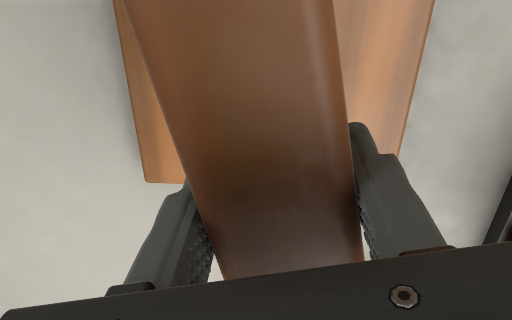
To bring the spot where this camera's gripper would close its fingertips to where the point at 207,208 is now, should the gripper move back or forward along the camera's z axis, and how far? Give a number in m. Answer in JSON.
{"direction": "back", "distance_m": 0.045}

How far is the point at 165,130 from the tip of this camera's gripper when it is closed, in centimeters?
16.6

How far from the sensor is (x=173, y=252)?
3.94 inches

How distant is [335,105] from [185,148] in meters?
0.042

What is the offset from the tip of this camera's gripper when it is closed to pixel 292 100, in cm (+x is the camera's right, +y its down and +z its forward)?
(-0.1, -1.4, -6.4)

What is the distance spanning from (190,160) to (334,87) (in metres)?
0.043

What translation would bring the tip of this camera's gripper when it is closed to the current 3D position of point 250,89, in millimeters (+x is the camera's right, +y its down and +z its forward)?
(-12, -17, -64)

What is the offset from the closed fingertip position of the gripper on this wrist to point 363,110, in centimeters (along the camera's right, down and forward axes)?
(7.2, -3.8, 12.3)

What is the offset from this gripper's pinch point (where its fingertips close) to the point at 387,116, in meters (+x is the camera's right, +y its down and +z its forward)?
(0.092, -0.033, 0.124)

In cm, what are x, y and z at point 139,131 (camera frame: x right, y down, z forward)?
(-9.7, -2.4, 29.5)

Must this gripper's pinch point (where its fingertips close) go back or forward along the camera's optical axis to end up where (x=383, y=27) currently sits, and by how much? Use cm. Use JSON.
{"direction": "forward", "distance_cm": 9.2}

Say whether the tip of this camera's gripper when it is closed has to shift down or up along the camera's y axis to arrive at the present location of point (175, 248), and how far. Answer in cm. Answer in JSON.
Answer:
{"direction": "down", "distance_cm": 2.6}

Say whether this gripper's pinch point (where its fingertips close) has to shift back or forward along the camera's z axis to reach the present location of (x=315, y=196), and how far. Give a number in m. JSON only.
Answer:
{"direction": "back", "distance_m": 0.051}

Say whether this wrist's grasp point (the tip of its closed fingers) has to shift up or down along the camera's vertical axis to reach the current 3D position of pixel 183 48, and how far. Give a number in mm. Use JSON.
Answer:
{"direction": "up", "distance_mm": 26}

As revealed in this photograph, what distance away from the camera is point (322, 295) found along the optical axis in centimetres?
5.9

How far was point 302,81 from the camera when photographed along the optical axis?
0.086m

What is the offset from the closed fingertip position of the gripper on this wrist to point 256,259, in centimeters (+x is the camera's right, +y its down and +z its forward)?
(-1.0, 3.3, -3.8)

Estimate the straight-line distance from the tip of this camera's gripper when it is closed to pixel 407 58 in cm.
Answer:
15.8

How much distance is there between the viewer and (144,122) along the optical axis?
0.954 ft

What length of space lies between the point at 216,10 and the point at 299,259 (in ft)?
0.251
